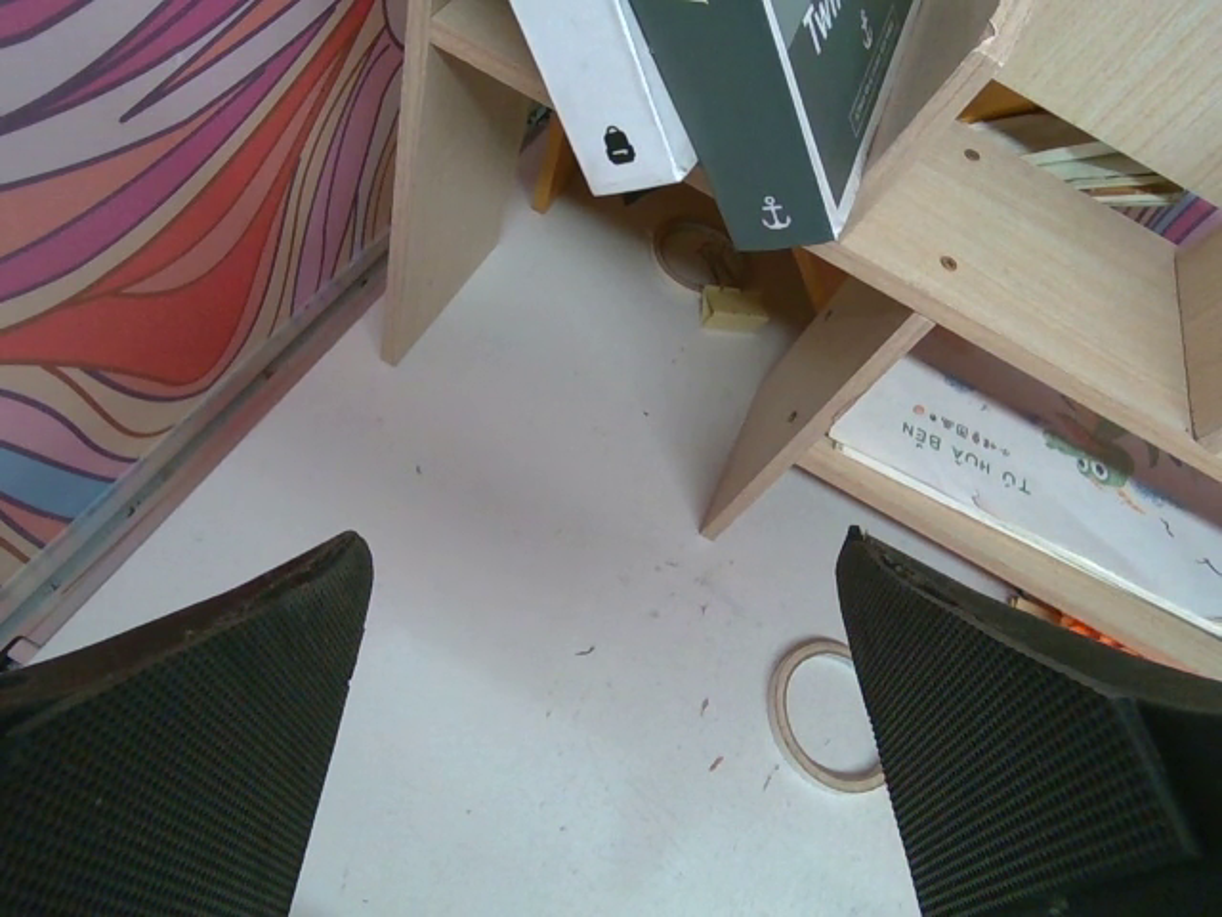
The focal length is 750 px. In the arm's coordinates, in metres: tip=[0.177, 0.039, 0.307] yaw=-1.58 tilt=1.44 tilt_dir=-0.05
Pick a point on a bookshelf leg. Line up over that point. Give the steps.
Bookshelf leg: at (863, 333)
Where the gripper would land: (437, 782)
Gap right in the picture ≈ 0.169 m
Gap up in the picture ≈ 0.191 m
Picture right, in the arm's axes = (cos(yaw), sin(yaw)) = (cos(-1.58), sin(-1.58)) = (-0.009, -1.000)
Picture up, in the arm's axes = (-sin(yaw), cos(yaw)) = (1.000, -0.009)
Move = gap right × picture right + gap up × picture up = 0.169 × (-0.009, -1.000) + 0.191 × (1.000, -0.009) = (0.189, -0.171) m
Target = tip + move = (0.177, 0.039) + (0.189, -0.171) = (0.366, -0.132) m
Distance to move = √(0.189² + (-0.171)²) = 0.255 m
Lined up already (within 0.02 m)? 0.255 ≥ 0.02, so no
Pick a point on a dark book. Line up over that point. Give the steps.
Dark book: at (774, 81)
Where the gripper would land: (437, 782)
Gap right in the picture ≈ 0.049 m
Gap up in the picture ≈ 0.154 m
Picture right, in the arm's axes = (cos(yaw), sin(yaw)) = (cos(-1.58), sin(-1.58)) = (-0.009, -1.000)
Picture up, in the arm's axes = (-sin(yaw), cos(yaw)) = (1.000, -0.009)
Move = gap right × picture right + gap up × picture up = 0.049 × (-0.009, -1.000) + 0.154 × (1.000, -0.009) = (0.154, -0.050) m
Target = tip + move = (0.177, 0.039) + (0.154, -0.050) = (0.331, -0.011) m
Distance to move = √(0.154² + (-0.050)²) = 0.162 m
Lined up already (within 0.02 m)? 0.162 ≥ 0.02, so no
